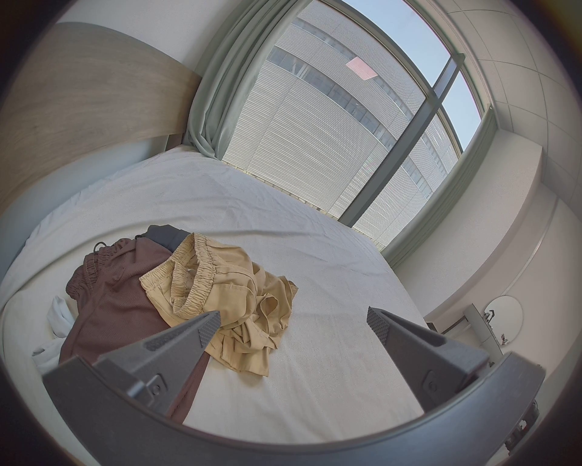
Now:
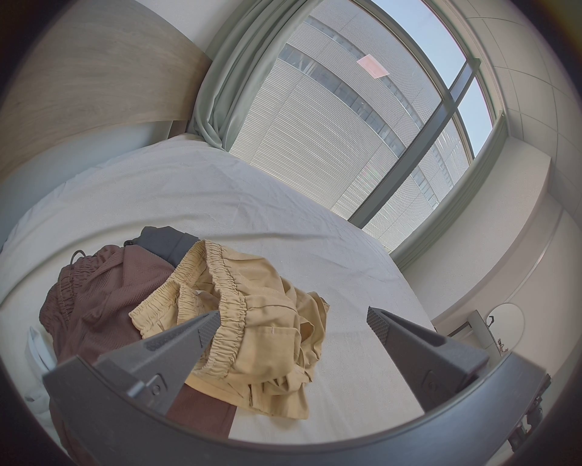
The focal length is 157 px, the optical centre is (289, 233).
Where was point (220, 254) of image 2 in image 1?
[205, 242]
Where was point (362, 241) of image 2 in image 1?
[349, 238]
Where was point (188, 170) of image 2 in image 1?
[184, 180]
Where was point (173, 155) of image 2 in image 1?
[170, 167]
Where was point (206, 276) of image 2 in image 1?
[195, 259]
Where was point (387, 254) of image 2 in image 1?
[376, 249]
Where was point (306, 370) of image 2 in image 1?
[270, 337]
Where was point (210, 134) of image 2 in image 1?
[203, 145]
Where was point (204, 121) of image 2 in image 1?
[197, 133]
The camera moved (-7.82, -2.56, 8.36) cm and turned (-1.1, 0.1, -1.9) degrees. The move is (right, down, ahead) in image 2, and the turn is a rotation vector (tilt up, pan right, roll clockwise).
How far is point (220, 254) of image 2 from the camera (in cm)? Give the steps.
In image 1: (205, 242)
Lens distortion: too large to triangulate
Depth ≈ 24.5 cm
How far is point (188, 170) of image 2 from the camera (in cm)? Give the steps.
In image 1: (184, 180)
Lens distortion: too large to triangulate
Depth ≈ 51.0 cm
